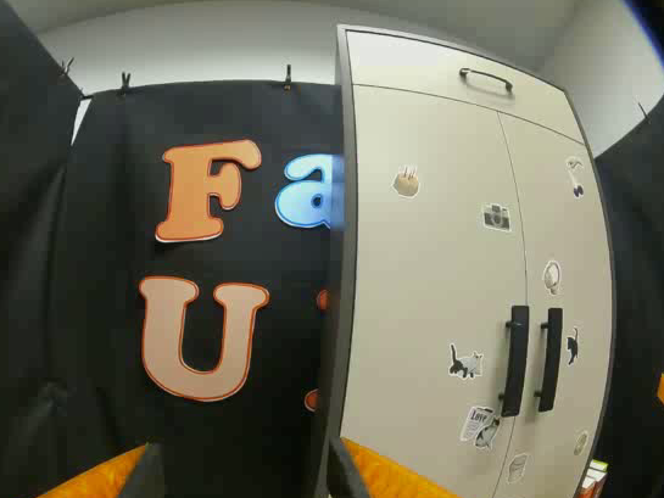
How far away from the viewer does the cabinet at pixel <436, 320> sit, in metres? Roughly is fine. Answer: 0.48 m.
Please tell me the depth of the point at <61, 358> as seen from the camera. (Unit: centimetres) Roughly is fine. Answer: 101 cm.
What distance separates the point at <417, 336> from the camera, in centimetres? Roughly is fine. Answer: 47 cm.
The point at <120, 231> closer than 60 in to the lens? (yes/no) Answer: Yes.
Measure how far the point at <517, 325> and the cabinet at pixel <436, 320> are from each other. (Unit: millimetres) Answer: 115 mm.
